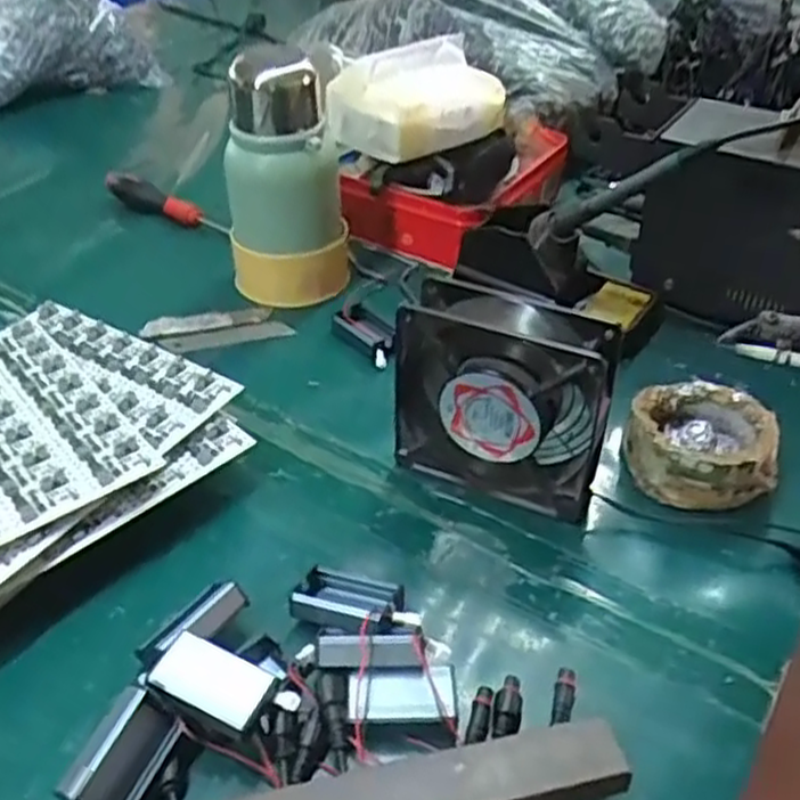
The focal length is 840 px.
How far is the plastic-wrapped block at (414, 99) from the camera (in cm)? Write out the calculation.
Endpoints: (329, 130), (500, 80)
Actual size ≈ 15.8 cm
Size in pixels = √((500 − 329)² + (130 − 80)²) = 178 px
Depth = focal length × actual size / size in pixels = 840 × 15.8 / 178 = 74.6 cm
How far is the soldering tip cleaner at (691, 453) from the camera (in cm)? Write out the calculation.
Endpoints: (622, 443), (780, 443)
Actual size ≈ 9.9 cm
Size in pixels = 780 − 622 = 158 px
Depth = focal length × actual size / size in pixels = 840 × 9.9 / 158 = 52.6 cm
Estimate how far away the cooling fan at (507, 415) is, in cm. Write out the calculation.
Endpoints: (394, 353), (610, 409)
Actual size ≈ 13.2 cm
Size in pixels = √((610 − 394)² + (409 − 353)²) = 223 px
Depth = focal length × actual size / size in pixels = 840 × 13.2 / 223 = 49.7 cm
